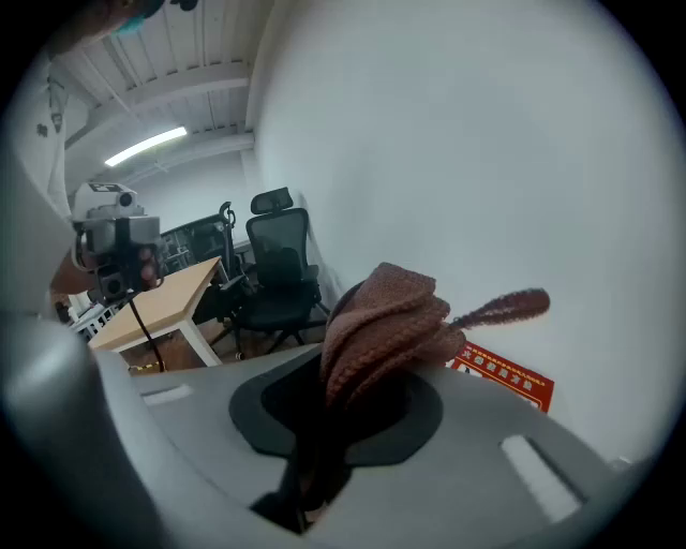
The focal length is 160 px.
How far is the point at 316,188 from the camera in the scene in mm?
807

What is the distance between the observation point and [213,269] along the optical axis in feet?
3.130

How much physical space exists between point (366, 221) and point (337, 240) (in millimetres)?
250

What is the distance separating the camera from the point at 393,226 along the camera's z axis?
491 millimetres

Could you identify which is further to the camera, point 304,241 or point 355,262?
point 304,241

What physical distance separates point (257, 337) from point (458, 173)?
153.6cm

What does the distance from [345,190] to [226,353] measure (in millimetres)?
1433

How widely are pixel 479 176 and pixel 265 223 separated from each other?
45.64 inches

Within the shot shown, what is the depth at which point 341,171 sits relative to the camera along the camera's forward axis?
59.6 centimetres

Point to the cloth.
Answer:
(379, 322)

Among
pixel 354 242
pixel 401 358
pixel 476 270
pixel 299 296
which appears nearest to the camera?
pixel 401 358

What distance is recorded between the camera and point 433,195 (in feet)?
1.125

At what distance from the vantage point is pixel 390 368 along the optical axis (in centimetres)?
6.8

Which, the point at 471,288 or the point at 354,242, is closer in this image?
the point at 471,288

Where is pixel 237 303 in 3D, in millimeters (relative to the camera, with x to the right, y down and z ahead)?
(-692, 215, 937)

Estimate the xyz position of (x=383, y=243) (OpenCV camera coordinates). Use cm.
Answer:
(14.0, -9.6, 56.0)

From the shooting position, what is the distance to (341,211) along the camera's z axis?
0.698 meters

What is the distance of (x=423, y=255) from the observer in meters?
0.429
